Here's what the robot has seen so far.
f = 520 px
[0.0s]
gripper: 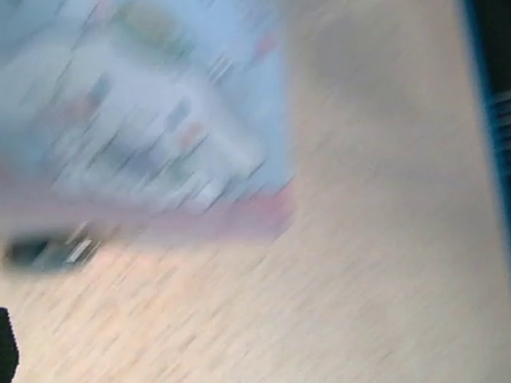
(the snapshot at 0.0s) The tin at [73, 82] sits twelve centimetres from the gripper's fingertips.
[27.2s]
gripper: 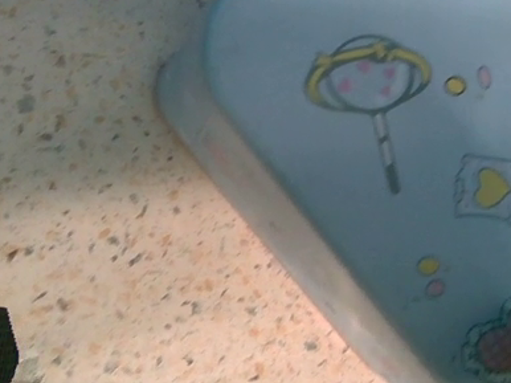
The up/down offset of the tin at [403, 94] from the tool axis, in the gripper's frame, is four centimetres up.
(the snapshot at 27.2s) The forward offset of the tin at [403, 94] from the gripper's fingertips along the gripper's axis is one centimetre.
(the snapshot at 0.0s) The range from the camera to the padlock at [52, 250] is twenty-one centimetres.
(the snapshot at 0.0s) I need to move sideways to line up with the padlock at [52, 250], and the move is nine centimetres left.
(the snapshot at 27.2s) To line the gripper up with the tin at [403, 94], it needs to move two centimetres right.
